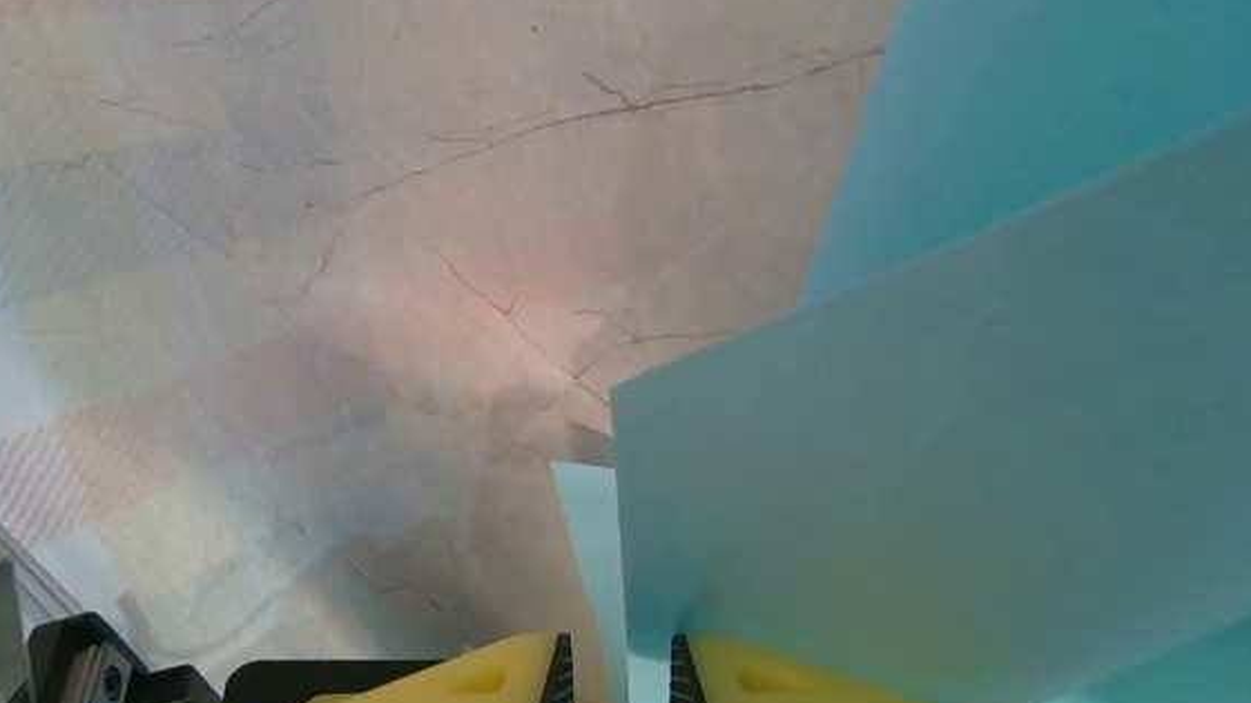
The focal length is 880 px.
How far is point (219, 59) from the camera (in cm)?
15.6
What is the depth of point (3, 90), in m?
0.24
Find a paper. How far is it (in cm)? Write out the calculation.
Pixel: (997, 476)
Edges: (932, 256), (1112, 672)
Apparent size = sqrt((1112 - 932)^2 + (672 - 256)^2) = 453 px
Physical size: about 4.4 cm
Distance = focal length * physical size / apparent size = 880 * 4.4 / 453 = 8.5 cm
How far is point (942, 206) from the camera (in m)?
0.08
